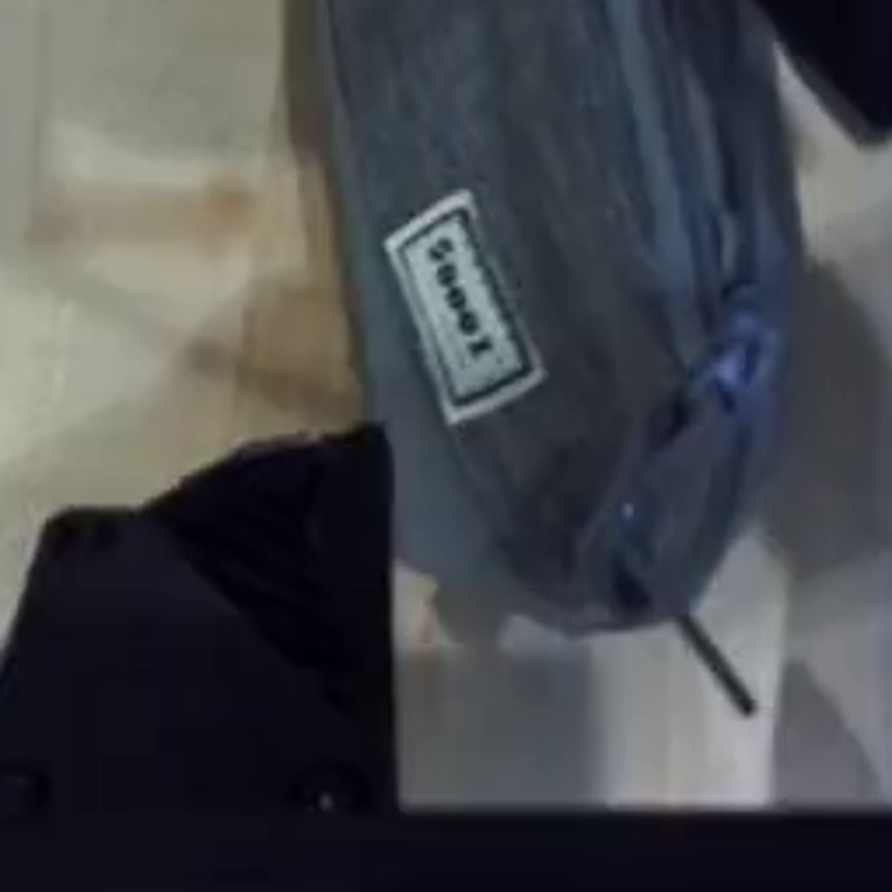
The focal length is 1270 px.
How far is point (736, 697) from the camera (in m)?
0.252
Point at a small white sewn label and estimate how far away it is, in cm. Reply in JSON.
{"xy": [466, 302], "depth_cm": 21.8}
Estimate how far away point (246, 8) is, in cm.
28.6
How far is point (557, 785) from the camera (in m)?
0.241
